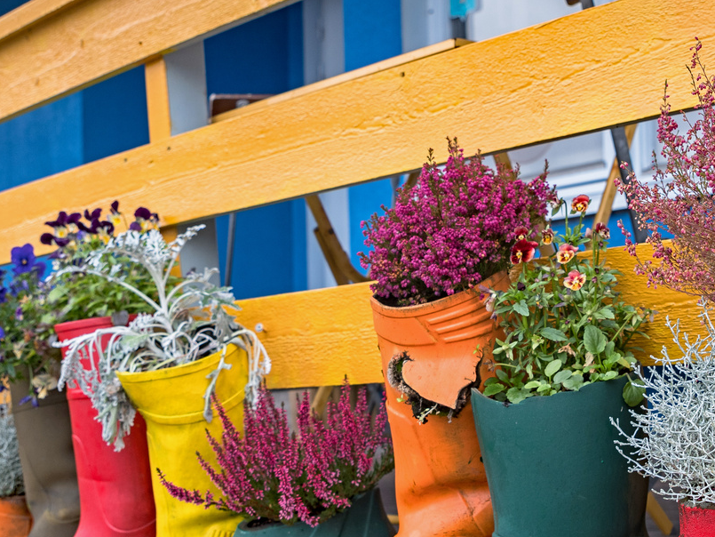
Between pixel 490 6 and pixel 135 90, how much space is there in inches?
80.3

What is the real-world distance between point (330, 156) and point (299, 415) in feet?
1.51

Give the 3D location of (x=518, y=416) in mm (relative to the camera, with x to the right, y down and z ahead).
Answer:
(186, 171, 1191)

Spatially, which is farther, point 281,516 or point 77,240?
point 77,240

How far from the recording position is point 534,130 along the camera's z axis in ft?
5.00

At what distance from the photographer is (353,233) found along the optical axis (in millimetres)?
4482

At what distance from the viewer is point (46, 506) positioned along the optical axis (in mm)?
1932

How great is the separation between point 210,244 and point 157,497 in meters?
0.59

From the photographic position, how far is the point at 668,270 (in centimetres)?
115

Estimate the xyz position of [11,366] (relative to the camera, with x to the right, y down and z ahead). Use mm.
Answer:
(-637, 182, 1938)

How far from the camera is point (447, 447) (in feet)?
4.49

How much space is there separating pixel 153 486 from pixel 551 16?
2.74 meters

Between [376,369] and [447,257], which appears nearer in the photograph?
[447,257]

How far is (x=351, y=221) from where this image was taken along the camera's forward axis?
4.41m

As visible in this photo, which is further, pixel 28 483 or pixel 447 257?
pixel 28 483

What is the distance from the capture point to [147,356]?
1.68 metres

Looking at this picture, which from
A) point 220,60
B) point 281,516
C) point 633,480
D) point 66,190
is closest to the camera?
point 633,480

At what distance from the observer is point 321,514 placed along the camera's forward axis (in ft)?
5.05

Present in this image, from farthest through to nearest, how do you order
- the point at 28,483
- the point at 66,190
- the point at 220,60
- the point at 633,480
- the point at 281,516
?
the point at 220,60
the point at 66,190
the point at 28,483
the point at 281,516
the point at 633,480

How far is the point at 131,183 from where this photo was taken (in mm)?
2178

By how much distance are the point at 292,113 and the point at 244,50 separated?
344 cm

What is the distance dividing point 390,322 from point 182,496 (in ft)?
1.65

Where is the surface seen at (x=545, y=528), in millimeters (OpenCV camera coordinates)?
(220, 303, 1196)
